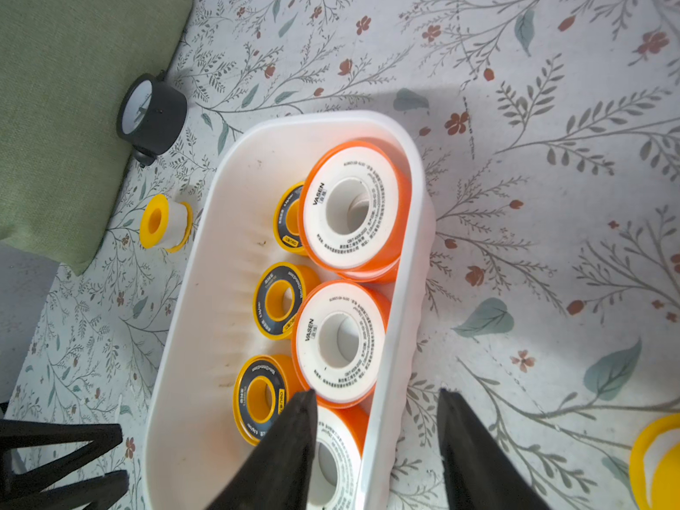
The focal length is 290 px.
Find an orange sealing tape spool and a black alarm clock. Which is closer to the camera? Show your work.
Orange sealing tape spool: at (354, 203), depth: about 18.0 cm
Black alarm clock: at (155, 108), depth: about 35.7 cm
Compare the depths: 18.0 < 35.7
Closer: orange sealing tape spool
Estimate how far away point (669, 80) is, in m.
0.155
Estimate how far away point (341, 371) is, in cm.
18.0
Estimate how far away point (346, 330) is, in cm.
20.2
